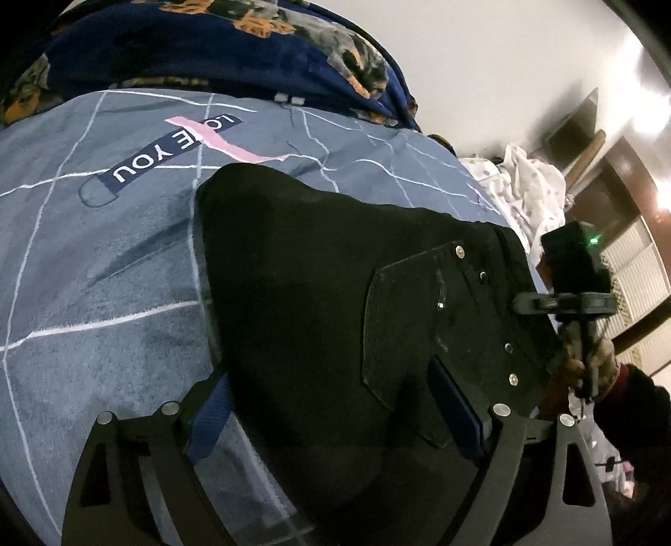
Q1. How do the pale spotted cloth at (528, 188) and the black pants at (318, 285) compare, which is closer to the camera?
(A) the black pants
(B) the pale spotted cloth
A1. A

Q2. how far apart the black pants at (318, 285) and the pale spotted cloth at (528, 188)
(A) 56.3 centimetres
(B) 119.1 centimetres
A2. B

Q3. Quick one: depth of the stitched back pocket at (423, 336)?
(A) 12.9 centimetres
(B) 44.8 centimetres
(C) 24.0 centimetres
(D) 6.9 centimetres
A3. A

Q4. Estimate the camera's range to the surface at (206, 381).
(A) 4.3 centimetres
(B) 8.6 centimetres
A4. B

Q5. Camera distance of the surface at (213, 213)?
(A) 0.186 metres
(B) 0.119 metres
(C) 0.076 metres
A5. B

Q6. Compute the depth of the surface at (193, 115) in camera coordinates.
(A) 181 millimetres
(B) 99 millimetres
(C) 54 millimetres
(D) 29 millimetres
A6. A

